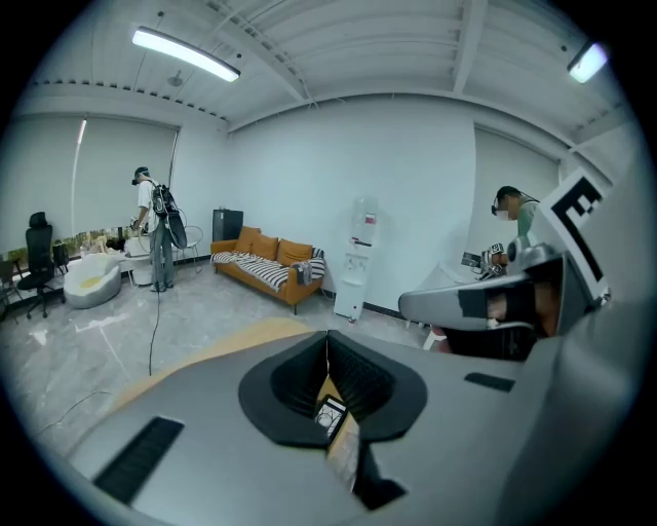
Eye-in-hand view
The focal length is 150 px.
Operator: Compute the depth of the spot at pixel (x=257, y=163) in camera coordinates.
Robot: Close to 213.8 centimetres.
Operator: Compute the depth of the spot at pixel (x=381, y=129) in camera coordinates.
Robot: Close to 137.9 centimetres.
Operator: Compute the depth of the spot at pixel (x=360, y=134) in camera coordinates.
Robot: Close to 148.0 centimetres.
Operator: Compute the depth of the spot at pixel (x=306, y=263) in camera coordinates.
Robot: Close to 156.6 centimetres.
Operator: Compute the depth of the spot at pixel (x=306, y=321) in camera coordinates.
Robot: Close to 149.7 centimetres.
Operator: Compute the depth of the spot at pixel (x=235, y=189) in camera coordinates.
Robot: Close to 242.6 centimetres.
